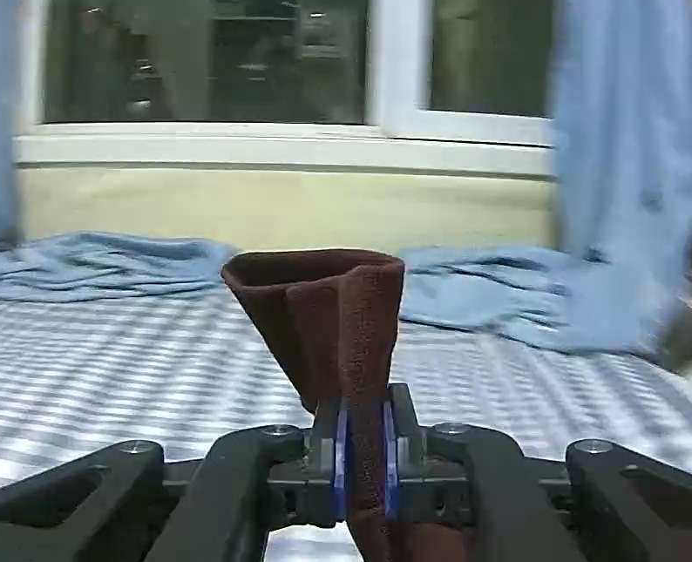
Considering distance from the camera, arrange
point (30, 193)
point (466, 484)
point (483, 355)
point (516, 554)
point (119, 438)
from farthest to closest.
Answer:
point (30, 193), point (483, 355), point (119, 438), point (466, 484), point (516, 554)

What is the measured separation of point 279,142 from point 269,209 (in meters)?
0.131

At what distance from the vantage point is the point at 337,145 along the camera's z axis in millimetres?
1225

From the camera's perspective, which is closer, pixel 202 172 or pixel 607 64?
pixel 607 64

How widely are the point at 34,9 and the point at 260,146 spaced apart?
0.624 metres

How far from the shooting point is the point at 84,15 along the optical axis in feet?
4.206

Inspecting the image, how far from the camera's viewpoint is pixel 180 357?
0.859 meters

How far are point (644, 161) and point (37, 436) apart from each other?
93.4 cm

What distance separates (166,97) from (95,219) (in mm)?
304

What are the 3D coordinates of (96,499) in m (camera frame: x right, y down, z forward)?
(-0.032, 0.028, 0.075)

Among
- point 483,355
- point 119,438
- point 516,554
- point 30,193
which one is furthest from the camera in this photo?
point 30,193

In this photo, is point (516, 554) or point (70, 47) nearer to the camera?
point (516, 554)

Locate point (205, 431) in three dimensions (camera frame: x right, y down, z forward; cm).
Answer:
(-14.7, 15.8, 65.6)

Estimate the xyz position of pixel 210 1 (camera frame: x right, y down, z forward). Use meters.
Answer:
(-0.294, -0.595, 1.280)

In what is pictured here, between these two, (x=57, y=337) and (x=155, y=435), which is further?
(x=57, y=337)

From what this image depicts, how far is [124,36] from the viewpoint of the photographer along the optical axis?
129.3cm

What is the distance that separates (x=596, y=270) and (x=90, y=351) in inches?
30.46

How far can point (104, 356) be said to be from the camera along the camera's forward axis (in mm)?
844

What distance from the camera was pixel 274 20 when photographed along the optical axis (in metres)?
1.289

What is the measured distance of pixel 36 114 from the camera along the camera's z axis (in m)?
1.296

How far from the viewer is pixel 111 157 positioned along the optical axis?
1223 mm

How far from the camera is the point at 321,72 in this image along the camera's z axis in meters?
1.311

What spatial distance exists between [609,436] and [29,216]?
1.154 m
